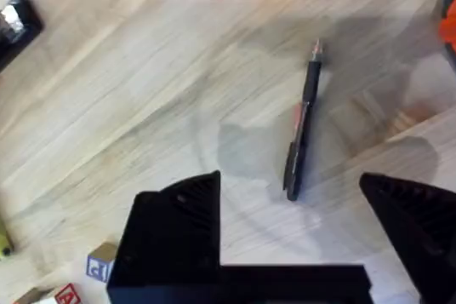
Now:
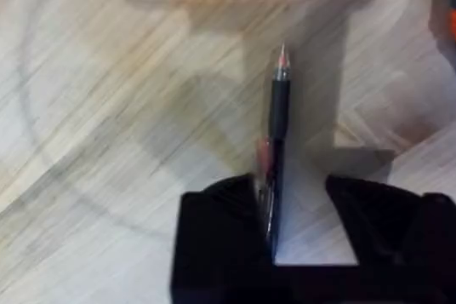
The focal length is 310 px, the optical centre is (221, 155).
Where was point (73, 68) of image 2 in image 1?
[185, 45]
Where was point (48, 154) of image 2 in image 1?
[159, 99]
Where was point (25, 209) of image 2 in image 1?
[137, 135]
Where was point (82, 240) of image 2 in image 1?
[166, 163]
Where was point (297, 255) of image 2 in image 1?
[315, 202]
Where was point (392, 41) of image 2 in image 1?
[400, 41]
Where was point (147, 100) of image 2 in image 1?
[225, 69]
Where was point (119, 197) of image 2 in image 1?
[196, 135]
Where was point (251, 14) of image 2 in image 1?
[300, 17]
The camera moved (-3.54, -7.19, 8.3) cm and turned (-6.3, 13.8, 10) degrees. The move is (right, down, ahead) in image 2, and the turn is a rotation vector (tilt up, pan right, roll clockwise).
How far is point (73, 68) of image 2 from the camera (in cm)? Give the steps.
In image 1: (185, 45)
Lens distortion: small
With the camera's turn undone = (185, 45) rotated by (6.3, -13.8, -10) degrees = (77, 12)
Shift in y = 12 - 68 = -56 px
Pixels from centre = 12 - 155 = -143 px
Depth = (focal length * move down - pixels from centre * move ahead) / shift = (310 * (-7.19) - (-143) * 8.3) / (-56) = (-2228.9 - (-1186.9)) / (-56) = -1042 / (-56) = 18.6 cm
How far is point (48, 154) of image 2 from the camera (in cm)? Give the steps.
In image 1: (159, 99)
Lens distortion: small
With the camera's turn undone = (159, 99) rotated by (6.3, -13.8, -10) degrees = (60, 76)
Shift in y = 76 - 154 = -78 px
Pixels from centre = 76 - 155 = -79 px
Depth = (focal length * move down - pixels from centre * move ahead) / shift = (310 * (-7.19) - (-79) * 8.3) / (-78) = (-2228.9 - (-655.7)) / (-78) = -1573.2 / (-78) = 20.2 cm
